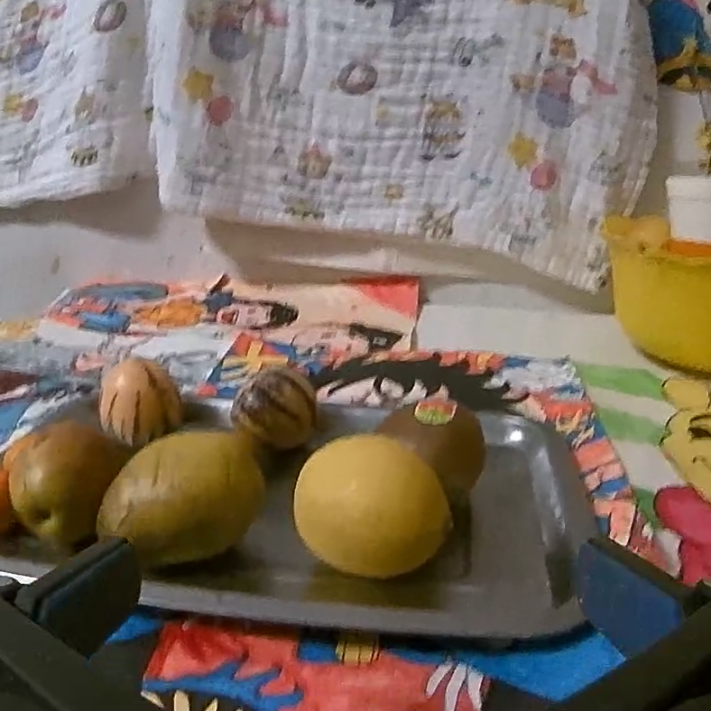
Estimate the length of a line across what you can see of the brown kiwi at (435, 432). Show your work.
Physical size: about 4.5 cm
Edges: (408, 407), (480, 473)
Apparent size = sqrt((480 - 408)^2 + (473 - 407)^2) = 98 px
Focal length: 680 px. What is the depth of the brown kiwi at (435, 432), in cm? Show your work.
Distance from the camera = focal length * physical size / apparent size = 680 * 4.5 / 98 = 31.2 cm
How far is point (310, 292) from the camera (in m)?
0.665
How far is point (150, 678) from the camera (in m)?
0.207
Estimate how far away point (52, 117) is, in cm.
63.4
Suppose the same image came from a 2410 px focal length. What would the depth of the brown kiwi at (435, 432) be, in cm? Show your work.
Distance from the camera = focal length * physical size / apparent size = 2410 * 4.5 / 98 = 110.7 cm
